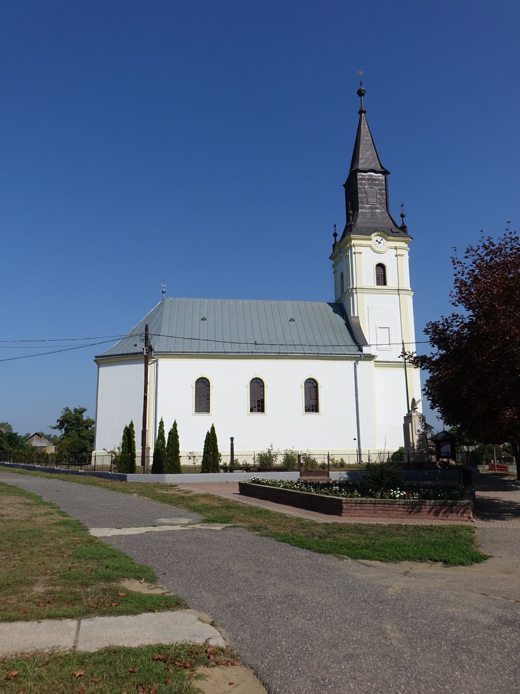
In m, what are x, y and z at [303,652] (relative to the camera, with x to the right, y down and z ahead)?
(0.41, 2.85, 4.94)

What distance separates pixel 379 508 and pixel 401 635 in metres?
7.70

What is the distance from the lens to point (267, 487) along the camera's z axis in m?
17.2

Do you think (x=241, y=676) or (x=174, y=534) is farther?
(x=174, y=534)

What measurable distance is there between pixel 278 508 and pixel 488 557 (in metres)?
6.87

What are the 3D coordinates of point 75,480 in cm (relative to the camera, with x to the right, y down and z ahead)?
(-869, 627, 2483)

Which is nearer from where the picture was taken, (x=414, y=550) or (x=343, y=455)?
(x=414, y=550)

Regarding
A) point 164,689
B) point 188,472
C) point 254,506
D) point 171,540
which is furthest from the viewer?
point 188,472

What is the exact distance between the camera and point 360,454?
1316 inches

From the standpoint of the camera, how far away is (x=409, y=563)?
876 centimetres

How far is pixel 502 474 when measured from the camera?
101ft

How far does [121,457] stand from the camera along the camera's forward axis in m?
28.1

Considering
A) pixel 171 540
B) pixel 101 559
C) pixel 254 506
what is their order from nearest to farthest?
pixel 101 559 < pixel 171 540 < pixel 254 506

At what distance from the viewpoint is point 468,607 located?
20.6 feet

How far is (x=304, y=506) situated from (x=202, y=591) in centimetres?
838

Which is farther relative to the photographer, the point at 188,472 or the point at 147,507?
the point at 188,472

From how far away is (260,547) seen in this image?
9.70 m

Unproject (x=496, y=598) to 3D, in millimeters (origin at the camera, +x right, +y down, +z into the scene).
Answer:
(3016, 3208, 6727)

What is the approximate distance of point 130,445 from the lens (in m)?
29.8

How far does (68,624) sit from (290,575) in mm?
3447

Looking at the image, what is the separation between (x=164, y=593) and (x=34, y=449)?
52934 mm

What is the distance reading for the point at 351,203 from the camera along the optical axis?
38562mm

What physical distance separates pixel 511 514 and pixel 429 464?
1614cm
